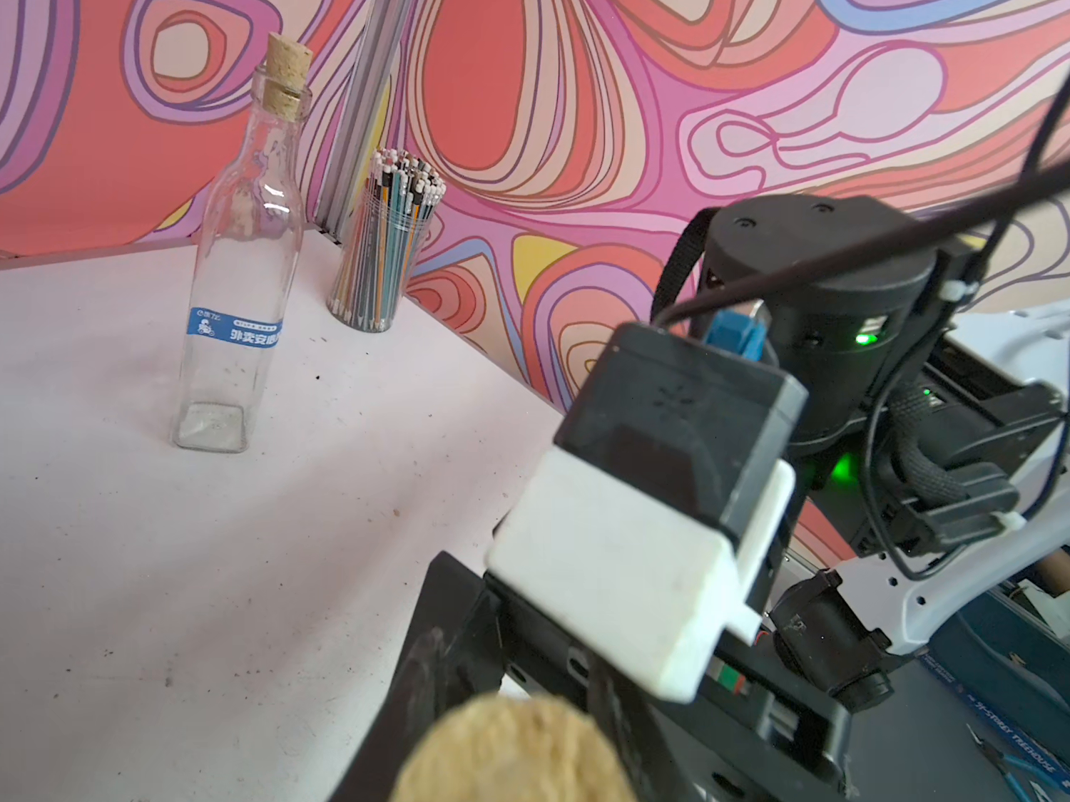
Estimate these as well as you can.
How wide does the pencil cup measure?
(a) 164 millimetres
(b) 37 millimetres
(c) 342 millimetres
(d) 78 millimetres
(d)
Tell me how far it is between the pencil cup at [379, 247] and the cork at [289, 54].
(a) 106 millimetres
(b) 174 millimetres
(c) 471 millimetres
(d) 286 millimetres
(d)
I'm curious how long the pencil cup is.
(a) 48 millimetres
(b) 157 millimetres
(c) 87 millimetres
(b)
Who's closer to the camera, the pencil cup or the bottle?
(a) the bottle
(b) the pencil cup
(a)
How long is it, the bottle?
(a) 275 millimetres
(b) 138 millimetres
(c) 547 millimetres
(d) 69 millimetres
(a)
